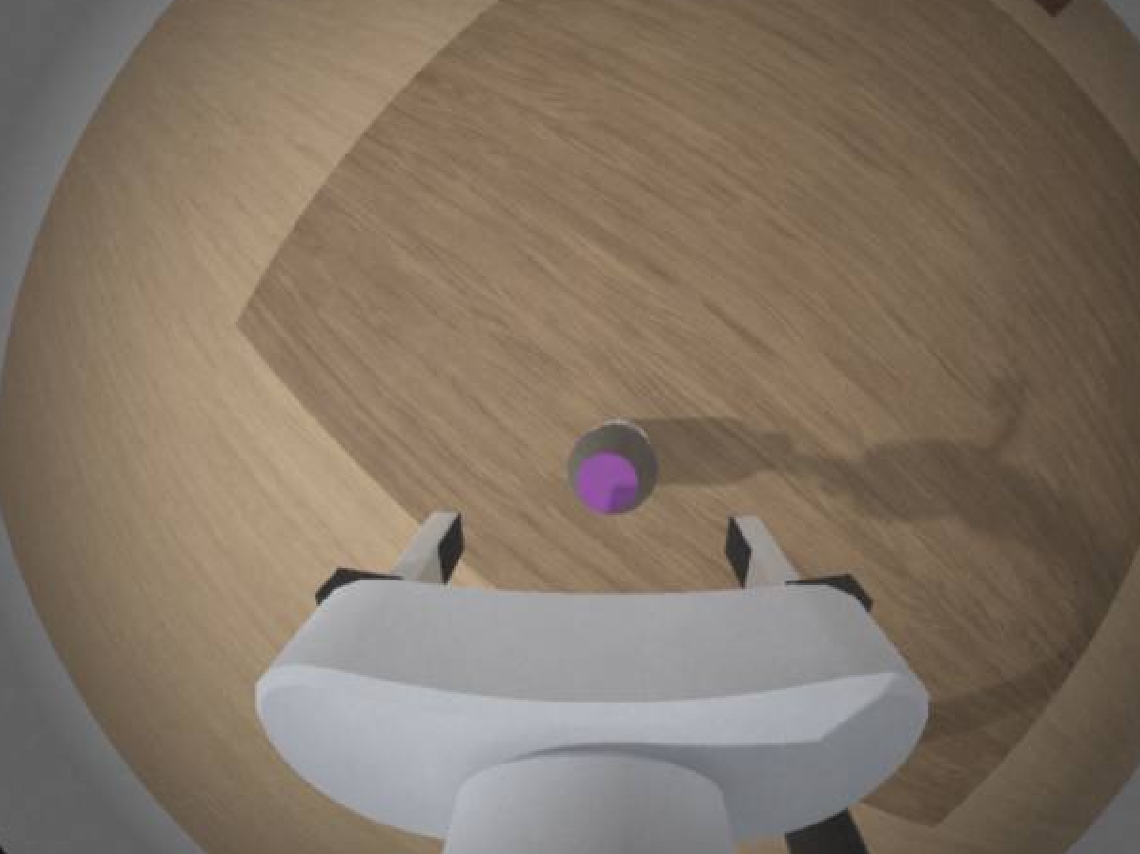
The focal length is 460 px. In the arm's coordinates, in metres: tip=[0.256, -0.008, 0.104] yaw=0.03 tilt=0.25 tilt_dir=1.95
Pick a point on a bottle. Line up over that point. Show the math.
Bottle: pixel (612, 471)
Going straight down, the gripper lands at: (606, 500)
Gap right in the picture ≈ 0.003 m
Gap up in the picture ≈ 0.014 m
Picture right, in the arm's axes = (cos(yaw), sin(yaw)) = (cos(0.03), sin(0.03)) = (1.000, 0.030)
Picture up, in the arm's axes = (-sin(yaw), cos(yaw)) = (-0.030, 1.000)
Move = gap right * picture right + gap up * picture up = 0.003 * (1.000, 0.030) + 0.014 * (-0.030, 1.000) = (0.003, 0.014) m
New position = tip + move = (0.256, -0.008) + (0.003, 0.014) = (0.259, 0.006) m
Distance to move = sqrt(0.003^2 + 0.014^2) = 0.014 m
Lined up before the move (within 0.02 m)? 0.014 < 0.02, so yes
